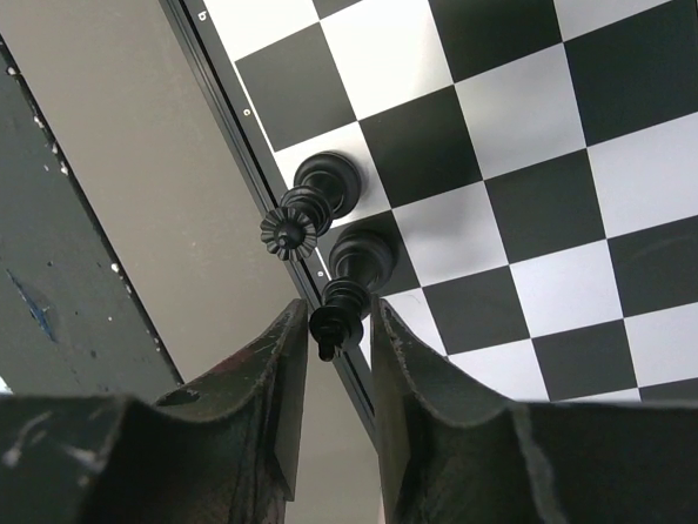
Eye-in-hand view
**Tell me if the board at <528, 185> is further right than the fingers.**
Yes

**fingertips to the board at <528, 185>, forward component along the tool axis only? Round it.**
About 4 cm

